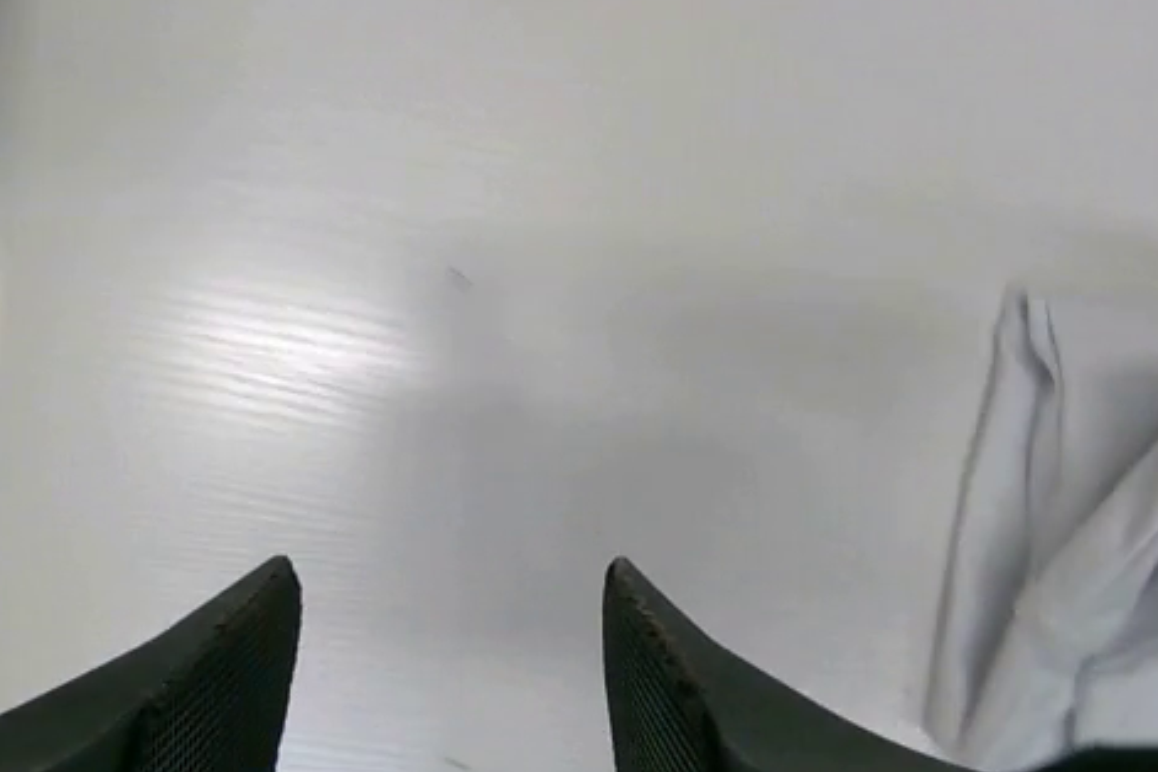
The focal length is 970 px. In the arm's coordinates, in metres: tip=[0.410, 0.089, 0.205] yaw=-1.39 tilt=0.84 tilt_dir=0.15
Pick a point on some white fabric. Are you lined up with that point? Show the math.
White fabric: at (1110, 527)
Spot straight below the gripper: (450, 484)
Offset right in the image ≈ 0.239 m
Offset up in the image ≈ -0.015 m
Image right, in the arm's axes = (cos(yaw), sin(yaw)) = (cos(-1.39), sin(-1.39)) = (0.180, -0.984)
Image up, in the arm's axes = (-sin(yaw), cos(yaw)) = (0.984, 0.180)
Move = offset right × image right + offset up × image up = 0.239 × (0.180, -0.984) + (-0.015) × (0.984, 0.180) = (0.028, -0.238) m
Target = tip + move = (0.410, 0.089) + (0.028, -0.238) = (0.438, -0.149) m
Distance to move = √(0.028² + (-0.238)²) = 0.240 m
Lined up (within 0.02 m)? 0.240 ≥ 0.02, so no
